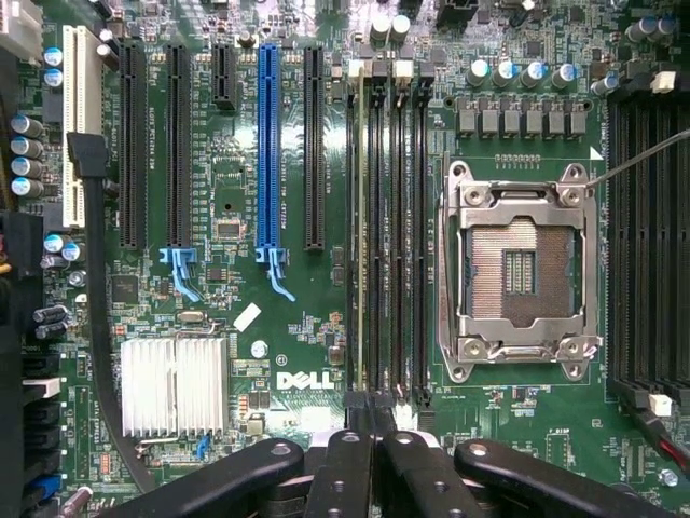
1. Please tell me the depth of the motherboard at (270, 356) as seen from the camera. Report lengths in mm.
196 millimetres
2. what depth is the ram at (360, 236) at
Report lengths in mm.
194 millimetres
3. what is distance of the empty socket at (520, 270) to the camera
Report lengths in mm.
198 millimetres
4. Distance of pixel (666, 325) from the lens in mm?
202 millimetres
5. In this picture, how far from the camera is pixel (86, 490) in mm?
193 millimetres
